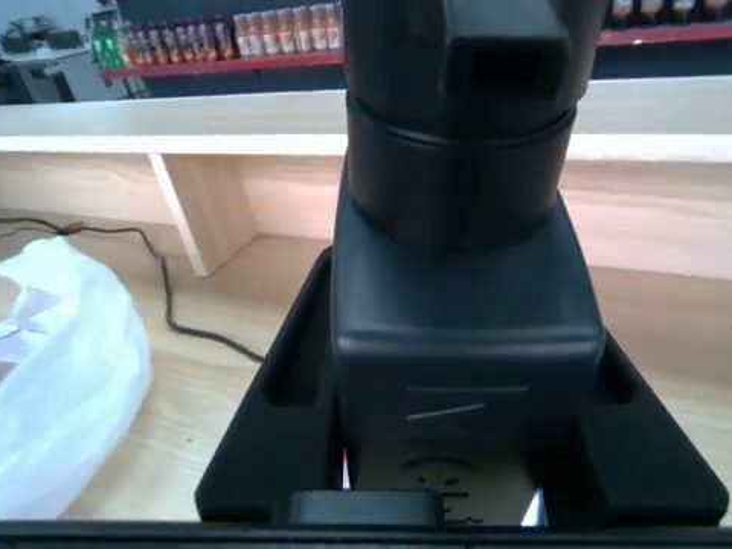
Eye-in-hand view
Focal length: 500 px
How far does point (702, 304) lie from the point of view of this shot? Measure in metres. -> 0.445 metres
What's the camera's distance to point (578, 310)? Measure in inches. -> 2.7 inches
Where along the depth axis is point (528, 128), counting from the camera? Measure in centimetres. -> 6.3 centimetres
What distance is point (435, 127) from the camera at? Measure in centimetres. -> 6.3 centimetres
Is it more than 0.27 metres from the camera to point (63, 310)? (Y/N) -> Y
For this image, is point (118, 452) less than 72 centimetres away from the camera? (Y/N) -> Y
